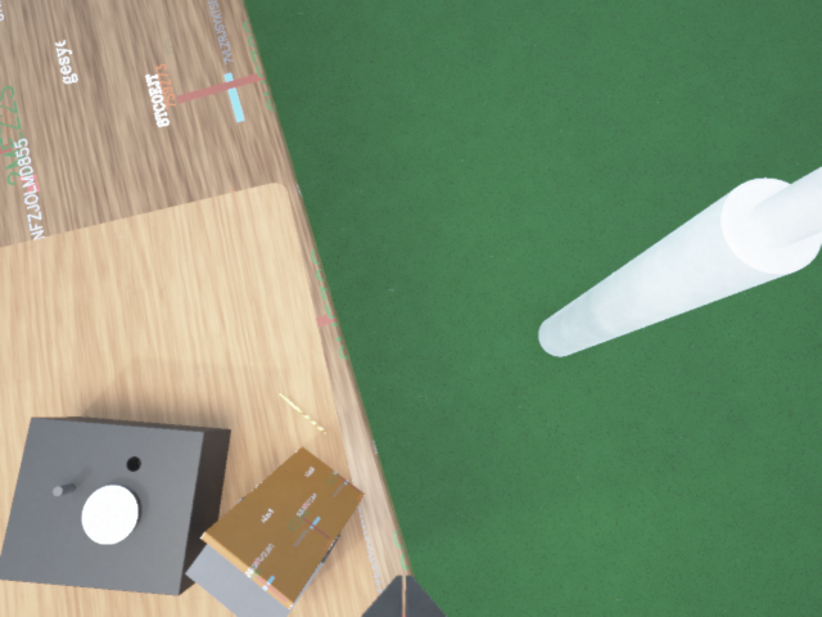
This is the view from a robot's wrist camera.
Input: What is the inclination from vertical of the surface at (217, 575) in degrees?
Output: approx. 90°
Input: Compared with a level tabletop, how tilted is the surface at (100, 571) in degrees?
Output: approx. 0°
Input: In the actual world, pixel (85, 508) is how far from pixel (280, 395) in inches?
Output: approx. 6 inches
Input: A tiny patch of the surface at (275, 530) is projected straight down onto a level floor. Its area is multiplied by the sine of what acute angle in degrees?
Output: approx. 22°
